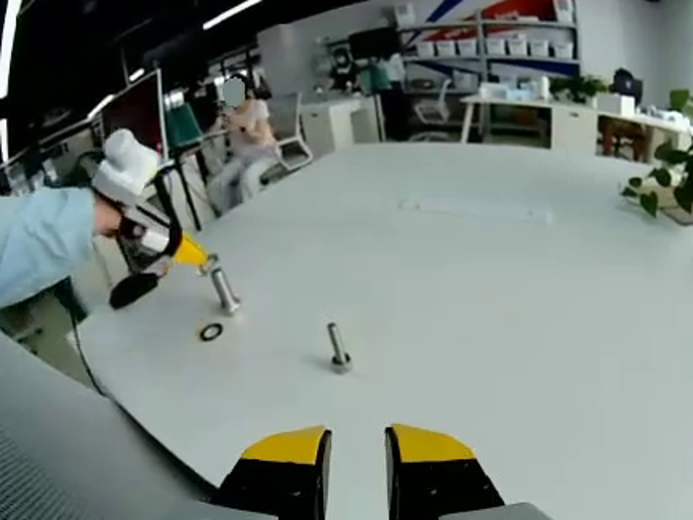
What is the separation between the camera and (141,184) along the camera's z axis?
326mm

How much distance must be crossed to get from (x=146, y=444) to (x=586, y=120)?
313.0 cm

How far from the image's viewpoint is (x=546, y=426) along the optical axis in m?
0.230

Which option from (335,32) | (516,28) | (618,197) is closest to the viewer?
(618,197)

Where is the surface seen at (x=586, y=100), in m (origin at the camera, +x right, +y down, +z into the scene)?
(2.272, -1.562, 2.347)

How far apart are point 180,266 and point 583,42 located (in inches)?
217.69

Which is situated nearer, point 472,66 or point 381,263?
point 381,263

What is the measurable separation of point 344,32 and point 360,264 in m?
6.277

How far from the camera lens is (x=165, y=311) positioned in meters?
0.490

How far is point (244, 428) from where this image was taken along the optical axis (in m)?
0.288

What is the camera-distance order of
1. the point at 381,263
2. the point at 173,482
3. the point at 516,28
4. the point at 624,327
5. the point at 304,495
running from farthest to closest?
1. the point at 516,28
2. the point at 381,263
3. the point at 624,327
4. the point at 173,482
5. the point at 304,495

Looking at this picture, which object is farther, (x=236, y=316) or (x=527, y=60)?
(x=527, y=60)

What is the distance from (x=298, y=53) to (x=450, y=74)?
9.866 feet

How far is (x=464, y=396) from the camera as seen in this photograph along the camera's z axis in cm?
28.0

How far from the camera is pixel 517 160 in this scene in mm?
859

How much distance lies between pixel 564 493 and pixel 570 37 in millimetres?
5639

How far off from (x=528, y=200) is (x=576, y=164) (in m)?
0.395

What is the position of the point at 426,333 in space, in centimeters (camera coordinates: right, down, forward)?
(8.9, 8.1, 36.1)

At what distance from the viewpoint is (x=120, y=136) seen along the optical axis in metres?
0.298

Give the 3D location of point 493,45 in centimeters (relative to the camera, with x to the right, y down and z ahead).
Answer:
(220.3, -326.9, 399.7)

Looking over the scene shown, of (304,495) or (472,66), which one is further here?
(472,66)

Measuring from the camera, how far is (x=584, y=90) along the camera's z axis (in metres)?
2.310

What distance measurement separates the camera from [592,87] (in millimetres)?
2215
